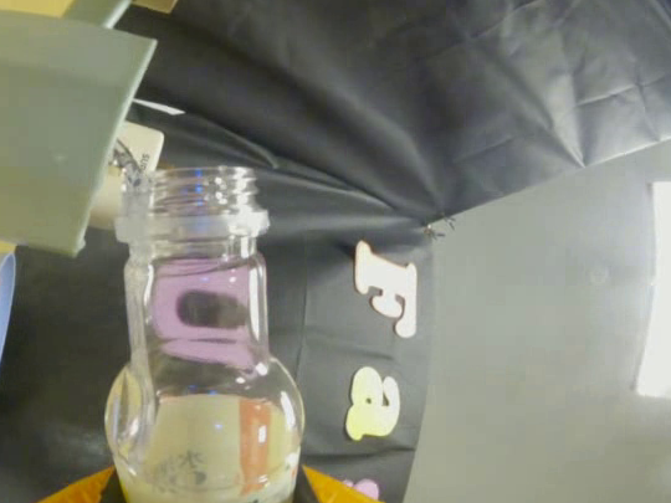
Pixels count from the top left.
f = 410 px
camera depth of point (170, 431) = 86 mm.
camera depth of point (318, 214) = 1282 mm.
camera depth of point (193, 144) = 1033 mm.
camera depth of point (469, 56) = 880 mm.
camera depth of point (286, 316) = 1073 mm.
camera depth of point (44, 96) = 70 mm.
range to point (382, 409) = 1245 mm.
